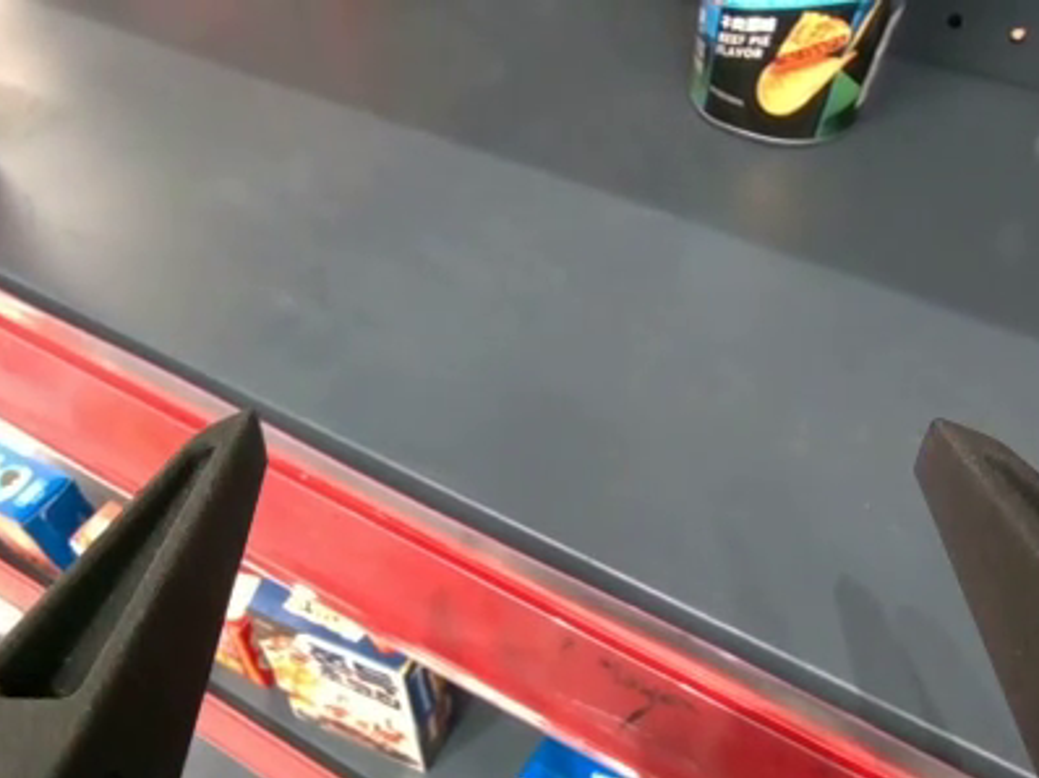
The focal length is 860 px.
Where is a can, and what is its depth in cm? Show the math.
Position in the image: (787, 53)
Edge pixels: (693, 71), (873, 71)
Size in the image = 873 - 693 = 180 px
Actual size ≈ 6.2 cm
Depth = focal length × actual size / size in the image = 860 × 6.2 / 180 = 29.6 cm
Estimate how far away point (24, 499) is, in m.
0.553
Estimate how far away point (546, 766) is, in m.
0.420
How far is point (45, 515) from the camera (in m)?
0.550
